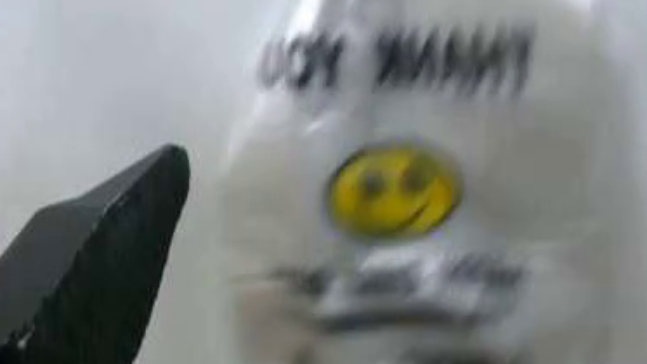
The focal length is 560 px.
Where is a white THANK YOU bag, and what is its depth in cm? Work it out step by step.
Pixel: (403, 201)
Edge pixels: (250, 105), (601, 105)
Size in pixels = 601 - 250 = 351 px
Physical size ~ 28.1 cm
Distance = focal length * physical size / size in pixels = 560 * 28.1 / 351 = 44.8 cm
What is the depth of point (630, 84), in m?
0.397
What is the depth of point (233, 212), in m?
0.504
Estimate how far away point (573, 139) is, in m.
0.417
